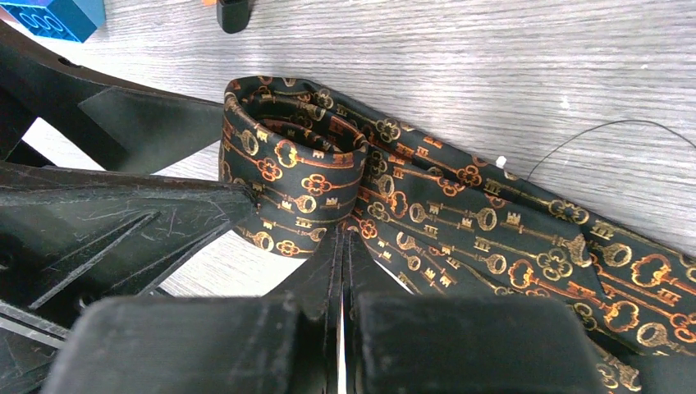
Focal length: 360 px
With the point at (x=77, y=264) set to zero depth, the point at (x=145, y=123) sits at 6.0 cm.
With the point at (x=672, y=109) set to zero depth, the point at (x=463, y=211) sits at 3.3 cm.
From the point at (x=112, y=269) to the point at (x=145, y=123) it is 8.2 cm.
The distance of the point at (x=519, y=226) from the point at (x=77, y=264) is about 15.6 cm.
Measured in 3D, the distance from the point at (x=463, y=211) to the point at (x=158, y=277) is 12.2 cm.
